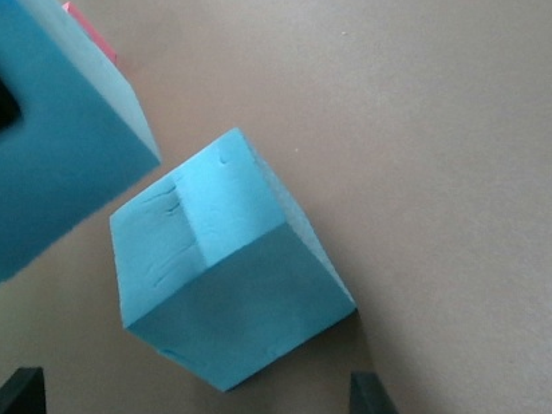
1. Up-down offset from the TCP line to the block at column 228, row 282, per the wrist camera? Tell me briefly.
Around 1.3 inches up, I think.
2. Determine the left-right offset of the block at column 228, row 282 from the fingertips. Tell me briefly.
Best guess: 0.3 inches to the right.
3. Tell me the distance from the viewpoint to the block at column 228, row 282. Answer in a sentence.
The camera is 6.4 inches from the block at column 228, row 282.
